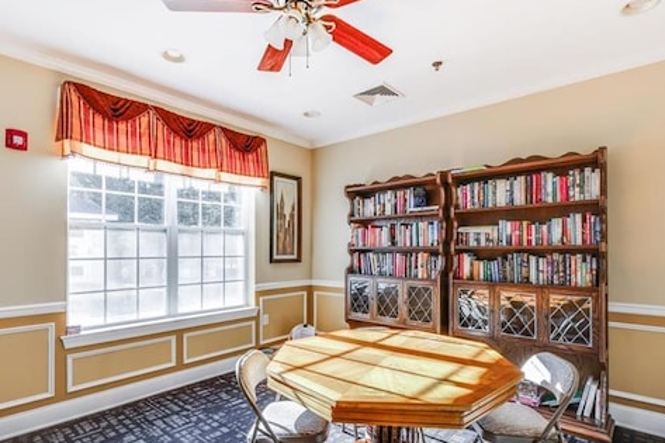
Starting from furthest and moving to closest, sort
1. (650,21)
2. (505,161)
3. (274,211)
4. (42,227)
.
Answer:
(274,211) → (505,161) → (42,227) → (650,21)

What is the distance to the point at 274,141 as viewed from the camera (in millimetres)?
4495

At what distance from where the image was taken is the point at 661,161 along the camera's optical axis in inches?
104

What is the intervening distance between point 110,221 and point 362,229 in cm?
236

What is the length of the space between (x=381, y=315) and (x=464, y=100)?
220cm

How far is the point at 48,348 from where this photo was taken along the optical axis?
2.75 m

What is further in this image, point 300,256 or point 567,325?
point 300,256

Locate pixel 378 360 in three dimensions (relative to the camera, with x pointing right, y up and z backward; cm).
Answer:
(25, -75, -196)

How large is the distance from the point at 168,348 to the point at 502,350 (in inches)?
117

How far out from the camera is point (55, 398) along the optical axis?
274 centimetres

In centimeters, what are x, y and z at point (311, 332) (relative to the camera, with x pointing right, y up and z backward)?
(-16, -83, -273)

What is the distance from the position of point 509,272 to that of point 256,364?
2142 mm

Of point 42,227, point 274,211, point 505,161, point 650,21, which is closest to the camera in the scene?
point 650,21

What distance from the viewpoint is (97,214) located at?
124 inches

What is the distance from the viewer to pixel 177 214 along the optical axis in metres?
3.66

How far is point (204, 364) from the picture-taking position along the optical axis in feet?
12.1

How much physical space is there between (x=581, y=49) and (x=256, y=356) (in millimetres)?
2967

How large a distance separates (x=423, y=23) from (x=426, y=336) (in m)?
2.00

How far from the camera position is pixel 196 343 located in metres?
3.62

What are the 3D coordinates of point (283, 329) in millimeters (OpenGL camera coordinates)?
(-594, -1319, -4456)

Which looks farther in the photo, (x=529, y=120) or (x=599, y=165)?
(x=529, y=120)

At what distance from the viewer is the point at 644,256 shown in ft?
8.70
